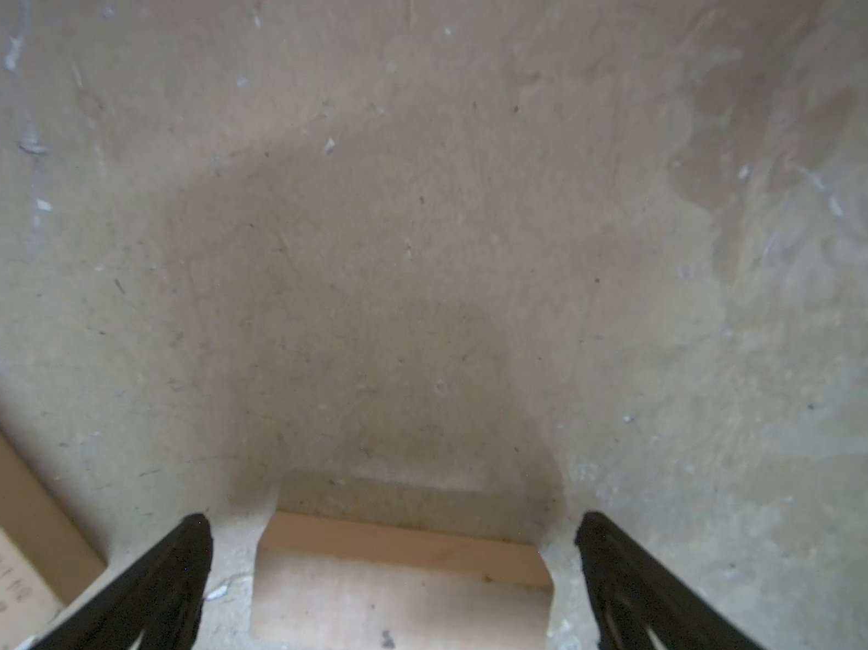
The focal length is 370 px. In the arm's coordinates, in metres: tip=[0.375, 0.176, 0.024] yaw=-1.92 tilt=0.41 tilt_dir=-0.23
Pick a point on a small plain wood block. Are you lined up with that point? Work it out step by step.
Small plain wood block: pixel (359, 589)
Going straight down, the gripper lands at: (391, 525)
Offset right in the picture ≈ -0.007 m
Offset up in the picture ≈ -0.011 m
Picture right, in the arm's axes = (cos(yaw), sin(yaw)) = (cos(-1.92), sin(-1.92)) = (-0.342, -0.940)
Picture up, in the arm's axes = (-sin(yaw), cos(yaw)) = (0.940, -0.342)
Move = offset right · picture right + offset up · picture up = -0.007 · (-0.342, -0.940) + (-0.011) · (0.940, -0.342) = (-0.008, 0.010) m
Goal = tip + move = (0.375, 0.176) + (-0.008, 0.010) = (0.367, 0.186) m
Length of the move = √((-0.008)² + 0.010²) = 0.013 m
Lined up (within 0.02 m)? 0.013 < 0.02, so yes
